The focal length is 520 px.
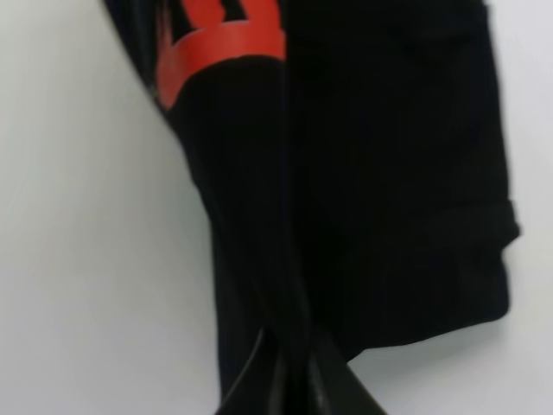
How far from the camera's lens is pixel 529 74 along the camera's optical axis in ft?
0.95

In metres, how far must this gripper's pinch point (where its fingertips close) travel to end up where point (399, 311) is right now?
0.16

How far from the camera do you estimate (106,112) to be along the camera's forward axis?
10.22 inches

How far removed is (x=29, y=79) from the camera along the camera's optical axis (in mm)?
255

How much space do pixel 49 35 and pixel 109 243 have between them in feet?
0.34

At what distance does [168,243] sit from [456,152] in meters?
0.16

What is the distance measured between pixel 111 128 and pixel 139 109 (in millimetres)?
17

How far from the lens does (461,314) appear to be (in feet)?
0.89

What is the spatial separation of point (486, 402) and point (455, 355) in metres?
0.03

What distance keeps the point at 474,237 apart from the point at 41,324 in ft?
0.73

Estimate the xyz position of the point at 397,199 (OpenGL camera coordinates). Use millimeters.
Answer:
(63, 6, -268)

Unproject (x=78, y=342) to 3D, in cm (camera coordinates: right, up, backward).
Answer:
(-9.8, -6.6, -26.2)

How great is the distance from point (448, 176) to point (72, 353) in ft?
0.69

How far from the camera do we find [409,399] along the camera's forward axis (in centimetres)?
28.5

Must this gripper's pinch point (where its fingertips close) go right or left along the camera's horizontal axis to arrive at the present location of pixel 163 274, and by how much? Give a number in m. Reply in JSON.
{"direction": "left", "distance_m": 0.061}

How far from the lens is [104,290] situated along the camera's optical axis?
26.2 centimetres

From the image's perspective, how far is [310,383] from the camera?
0.301ft

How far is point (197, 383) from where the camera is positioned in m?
0.27

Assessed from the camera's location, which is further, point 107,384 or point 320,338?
point 107,384

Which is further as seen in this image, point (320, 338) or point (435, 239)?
point (435, 239)

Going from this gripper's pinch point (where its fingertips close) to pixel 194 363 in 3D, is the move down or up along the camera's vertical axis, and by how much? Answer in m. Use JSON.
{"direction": "down", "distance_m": 0.048}

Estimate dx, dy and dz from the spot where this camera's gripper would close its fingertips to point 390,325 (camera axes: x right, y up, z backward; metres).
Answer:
(0.055, -0.028, -0.147)

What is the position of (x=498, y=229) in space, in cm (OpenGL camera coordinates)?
(11.9, -1.0, -27.9)

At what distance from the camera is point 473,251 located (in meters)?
0.27
